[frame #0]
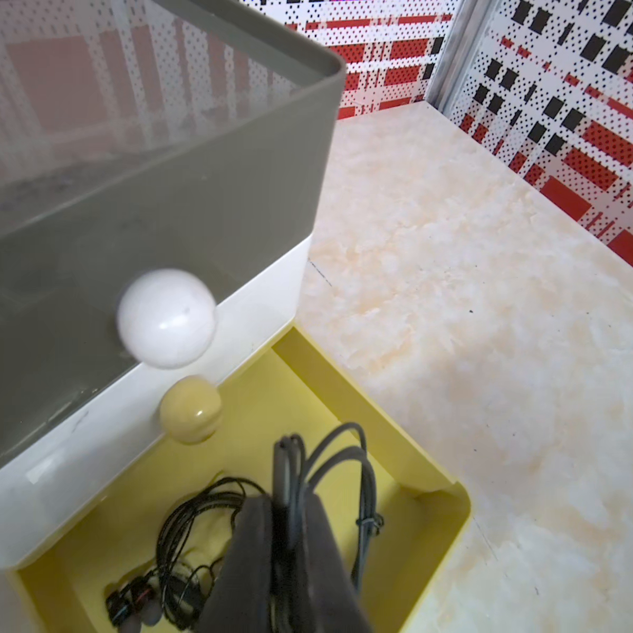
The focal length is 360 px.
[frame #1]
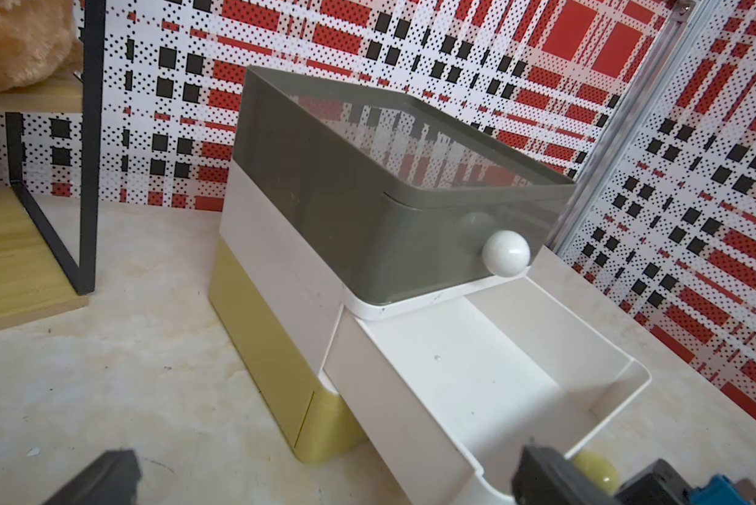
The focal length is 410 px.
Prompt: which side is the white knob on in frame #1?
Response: right

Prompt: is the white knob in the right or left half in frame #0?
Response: left

